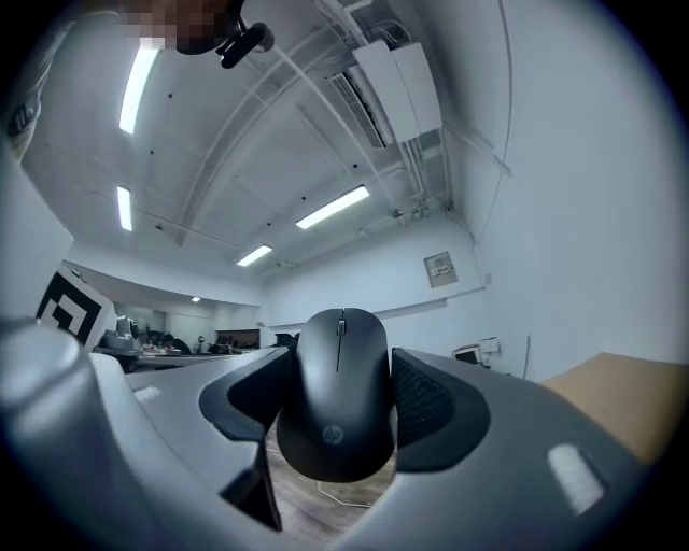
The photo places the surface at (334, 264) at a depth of 3.78 meters.
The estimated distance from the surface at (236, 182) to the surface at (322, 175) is 1.39 meters.
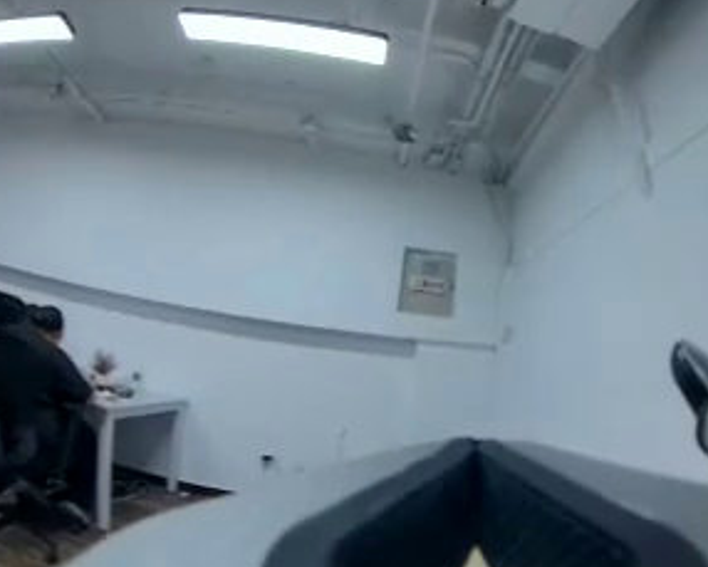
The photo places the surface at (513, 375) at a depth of 2.57 meters.
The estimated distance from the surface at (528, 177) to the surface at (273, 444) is 2.93 meters.
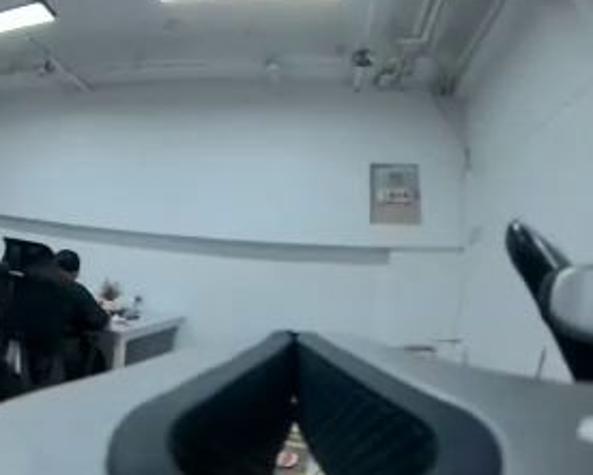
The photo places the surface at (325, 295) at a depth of 2.79 meters.
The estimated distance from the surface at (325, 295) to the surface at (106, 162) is 2.51 meters.
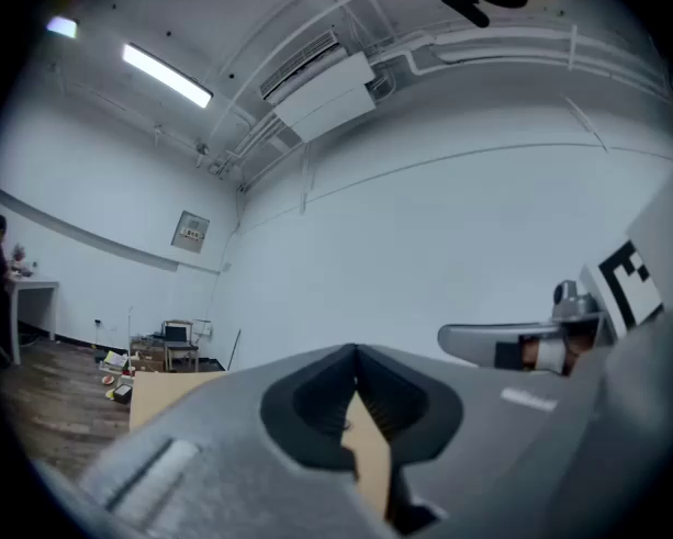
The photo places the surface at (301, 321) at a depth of 1.24 meters.
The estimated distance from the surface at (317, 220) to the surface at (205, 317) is 2.35 meters.
